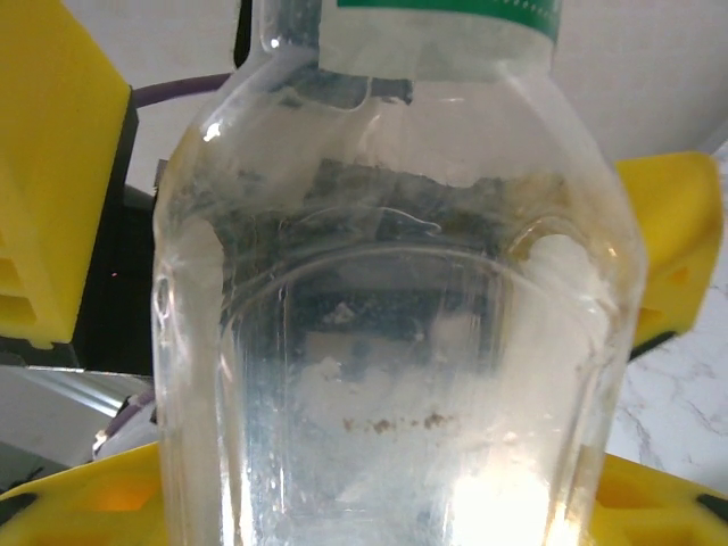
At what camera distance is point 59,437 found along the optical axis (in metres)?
1.40

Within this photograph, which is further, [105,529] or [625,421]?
[625,421]

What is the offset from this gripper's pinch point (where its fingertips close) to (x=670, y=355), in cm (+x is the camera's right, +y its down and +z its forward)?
(34.1, 5.2, 40.1)

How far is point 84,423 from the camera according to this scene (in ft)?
4.51

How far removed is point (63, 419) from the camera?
1352 millimetres

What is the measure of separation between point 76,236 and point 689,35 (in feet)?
2.62

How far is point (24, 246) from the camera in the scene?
0.07 metres

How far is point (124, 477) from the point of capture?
0.225 feet

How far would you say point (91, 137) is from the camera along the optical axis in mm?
84

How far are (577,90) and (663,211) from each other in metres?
0.64

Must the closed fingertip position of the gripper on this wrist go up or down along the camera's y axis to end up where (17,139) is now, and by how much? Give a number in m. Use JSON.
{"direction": "up", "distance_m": 0.054}

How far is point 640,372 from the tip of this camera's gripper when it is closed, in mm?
530

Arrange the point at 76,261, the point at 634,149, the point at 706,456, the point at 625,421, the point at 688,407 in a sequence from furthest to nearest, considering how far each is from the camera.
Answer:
the point at 634,149
the point at 625,421
the point at 688,407
the point at 706,456
the point at 76,261

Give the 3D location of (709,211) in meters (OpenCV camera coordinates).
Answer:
(0.061, -0.012, 0.078)

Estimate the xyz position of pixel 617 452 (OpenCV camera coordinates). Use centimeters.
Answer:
(27.5, 19.0, 48.1)

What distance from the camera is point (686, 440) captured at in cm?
43.6

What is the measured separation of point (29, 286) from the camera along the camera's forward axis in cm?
7.4

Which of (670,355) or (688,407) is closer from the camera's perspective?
(688,407)

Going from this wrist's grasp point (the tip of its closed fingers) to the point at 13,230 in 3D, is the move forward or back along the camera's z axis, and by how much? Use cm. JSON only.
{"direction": "back", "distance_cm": 2.9}

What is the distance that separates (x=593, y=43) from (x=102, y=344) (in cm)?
69.8

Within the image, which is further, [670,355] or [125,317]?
[670,355]

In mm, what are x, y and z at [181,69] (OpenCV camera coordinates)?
(-193, -220, 471)

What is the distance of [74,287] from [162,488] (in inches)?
1.82

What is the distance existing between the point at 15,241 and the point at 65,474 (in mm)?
36

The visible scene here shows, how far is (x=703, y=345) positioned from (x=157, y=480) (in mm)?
567

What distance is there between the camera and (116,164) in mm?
103

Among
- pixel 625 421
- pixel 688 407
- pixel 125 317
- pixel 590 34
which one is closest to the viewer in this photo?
pixel 125 317
